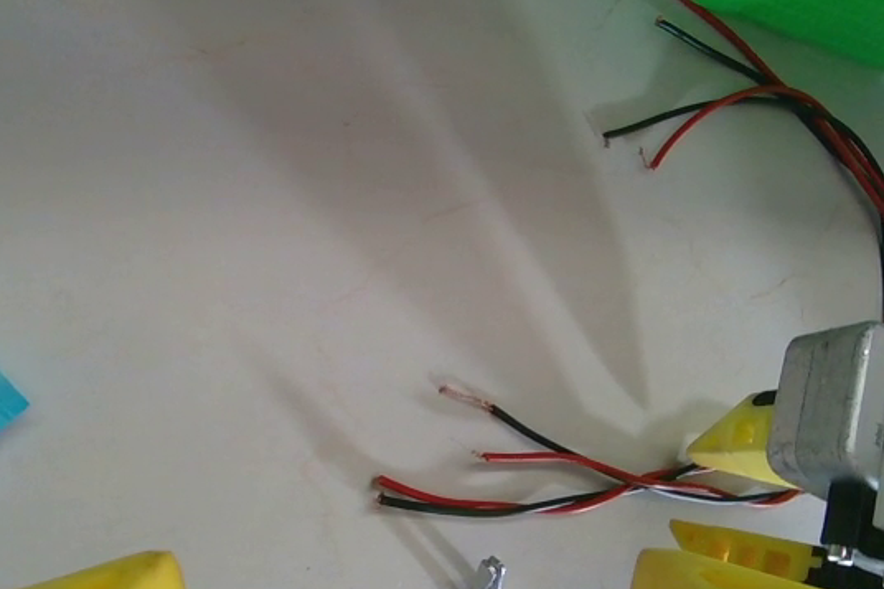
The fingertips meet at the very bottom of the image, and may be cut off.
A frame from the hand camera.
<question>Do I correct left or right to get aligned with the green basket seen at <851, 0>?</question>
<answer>Right.</answer>
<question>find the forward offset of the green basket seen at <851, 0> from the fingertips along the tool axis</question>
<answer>About 21.8 centimeters.</answer>
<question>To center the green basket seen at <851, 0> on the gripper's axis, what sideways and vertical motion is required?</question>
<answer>Right: 17.6 centimeters, then up: 8.4 centimeters.</answer>
